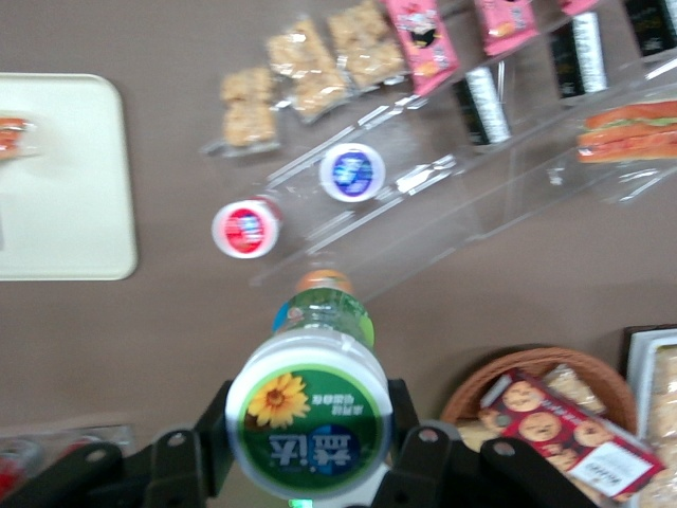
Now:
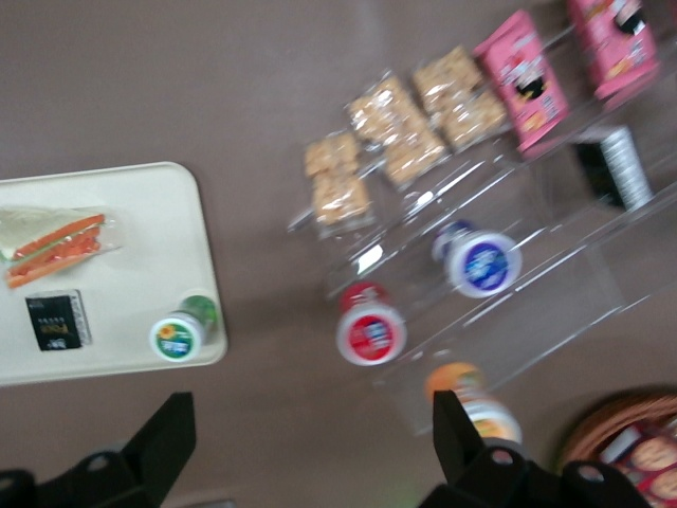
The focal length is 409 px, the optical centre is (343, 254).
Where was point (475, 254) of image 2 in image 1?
[343, 158]
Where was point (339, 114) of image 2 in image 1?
[258, 49]
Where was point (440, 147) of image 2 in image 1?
[343, 85]
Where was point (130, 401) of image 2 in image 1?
[35, 312]
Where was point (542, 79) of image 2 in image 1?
[434, 32]
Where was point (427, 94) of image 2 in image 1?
[337, 37]
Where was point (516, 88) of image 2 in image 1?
[410, 36]
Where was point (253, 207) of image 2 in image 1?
[172, 130]
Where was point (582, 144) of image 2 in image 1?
[456, 83]
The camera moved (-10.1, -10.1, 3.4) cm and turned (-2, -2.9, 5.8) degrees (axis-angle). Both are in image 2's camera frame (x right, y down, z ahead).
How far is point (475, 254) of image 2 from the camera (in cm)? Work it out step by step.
In image 1: (343, 158)
Lens distortion: small
Corrected for the turn = (343, 158) rotated by (2, 2.9, -5.8) degrees = (353, 142)
Parallax in x = 353 - 475 = -122 px
Pixels from centre = 353 - 343 = 10 px
Depth = (focal length × move right - pixels from centre × move ahead) / parallax = (409 × (-10.1) - 10 × 3.4) / (-122) = (-4130.9 - 34) / (-122) = -4164.9 / (-122) = 34.1 cm
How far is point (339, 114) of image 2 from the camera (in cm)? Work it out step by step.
In image 1: (258, 49)
Lens distortion: small
Corrected for the turn = (258, 49) rotated by (2, 2.9, -5.8) degrees = (257, 42)
Parallax in x = 257 - 339 = -82 px
Pixels from centre = 257 - 343 = -86 px
Depth = (focal length × move right - pixels from centre × move ahead) / parallax = (409 × (-10.1) - (-86) × 3.4) / (-82) = (-4130.9 - (-292.4)) / (-82) = -3838.5 / (-82) = 46.8 cm
